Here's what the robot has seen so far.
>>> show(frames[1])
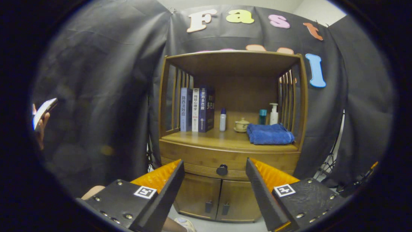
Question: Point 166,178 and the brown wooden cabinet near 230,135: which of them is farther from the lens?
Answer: The brown wooden cabinet near 230,135.

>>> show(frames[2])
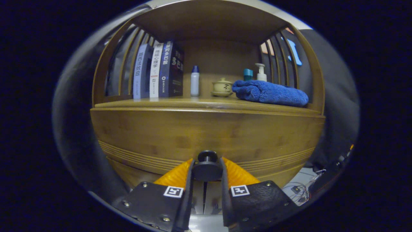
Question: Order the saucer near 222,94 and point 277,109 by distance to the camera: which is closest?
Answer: Point 277,109.

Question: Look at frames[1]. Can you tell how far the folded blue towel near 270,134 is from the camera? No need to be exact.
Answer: 403mm.

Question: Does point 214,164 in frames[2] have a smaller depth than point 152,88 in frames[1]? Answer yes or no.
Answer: Yes.

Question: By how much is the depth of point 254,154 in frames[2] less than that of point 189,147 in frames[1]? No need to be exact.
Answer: 284mm.

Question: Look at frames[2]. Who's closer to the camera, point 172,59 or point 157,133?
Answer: Point 157,133.

